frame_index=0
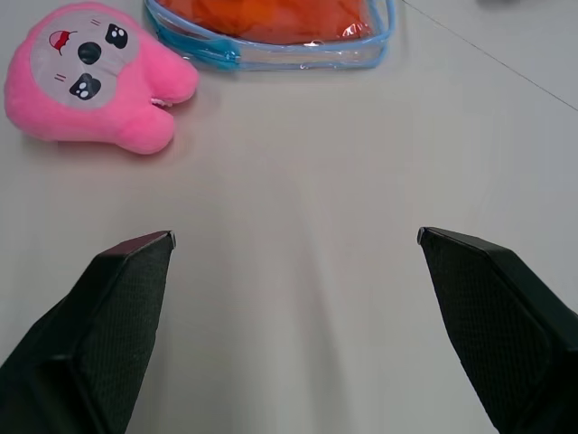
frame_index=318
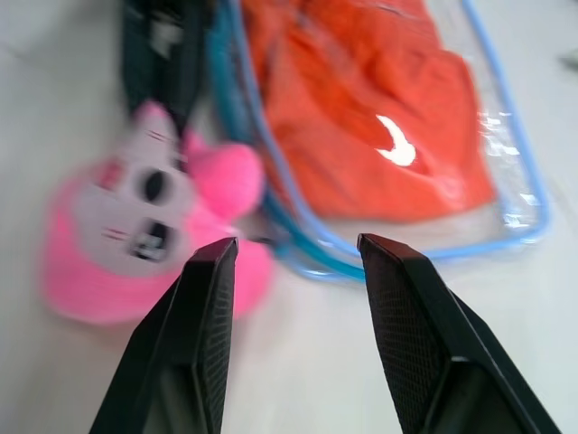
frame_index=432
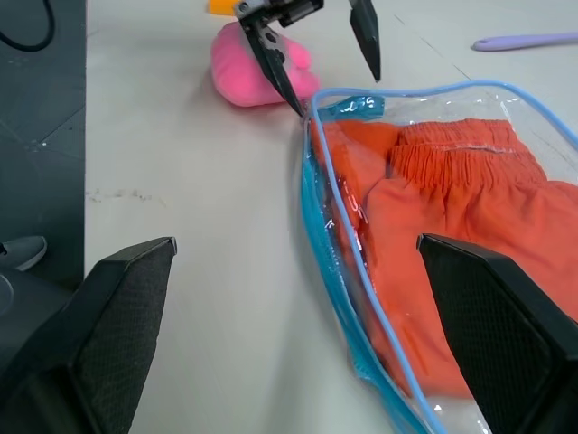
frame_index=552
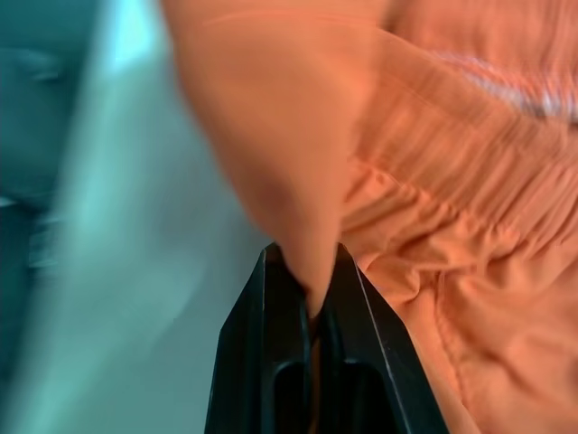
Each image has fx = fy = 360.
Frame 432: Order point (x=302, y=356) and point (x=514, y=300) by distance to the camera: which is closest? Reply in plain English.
It's point (x=514, y=300).

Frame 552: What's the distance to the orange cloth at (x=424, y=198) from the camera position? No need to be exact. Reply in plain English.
About 101 mm from the camera.

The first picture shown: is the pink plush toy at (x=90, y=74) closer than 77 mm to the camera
no

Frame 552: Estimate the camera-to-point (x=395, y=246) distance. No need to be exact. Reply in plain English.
That's 100 mm.

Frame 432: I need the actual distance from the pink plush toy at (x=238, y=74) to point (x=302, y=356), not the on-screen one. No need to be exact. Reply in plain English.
It's about 214 mm.

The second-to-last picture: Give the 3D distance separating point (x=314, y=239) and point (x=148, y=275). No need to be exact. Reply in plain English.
About 159 mm apart.

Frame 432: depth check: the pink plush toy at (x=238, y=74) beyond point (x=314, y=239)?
yes

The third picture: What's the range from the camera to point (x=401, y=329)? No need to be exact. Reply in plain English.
About 194 mm.

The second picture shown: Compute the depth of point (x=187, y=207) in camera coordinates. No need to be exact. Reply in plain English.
Somewhere near 138 mm.

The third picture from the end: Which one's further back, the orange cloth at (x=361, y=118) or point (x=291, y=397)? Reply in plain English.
The orange cloth at (x=361, y=118) is the farther one.

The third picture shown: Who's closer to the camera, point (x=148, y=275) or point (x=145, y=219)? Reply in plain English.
Point (x=148, y=275) is the nearer one.

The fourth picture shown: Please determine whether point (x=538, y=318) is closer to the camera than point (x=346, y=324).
no

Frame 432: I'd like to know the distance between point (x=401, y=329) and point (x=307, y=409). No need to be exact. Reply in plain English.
roughly 65 mm

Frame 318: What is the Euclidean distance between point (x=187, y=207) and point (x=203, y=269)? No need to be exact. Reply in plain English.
70 mm or so.

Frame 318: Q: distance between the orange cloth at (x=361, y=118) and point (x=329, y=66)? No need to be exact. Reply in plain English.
Close to 43 mm.

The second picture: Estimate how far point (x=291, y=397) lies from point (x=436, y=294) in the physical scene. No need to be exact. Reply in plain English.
About 123 mm, straight-line.

